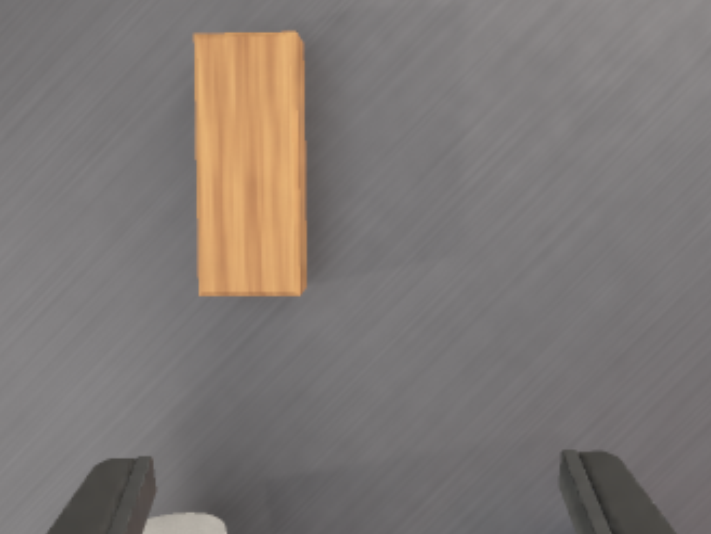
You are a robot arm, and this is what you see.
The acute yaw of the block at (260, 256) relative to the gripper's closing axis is 90°.
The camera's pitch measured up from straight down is 6°.
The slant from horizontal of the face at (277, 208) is 0°.
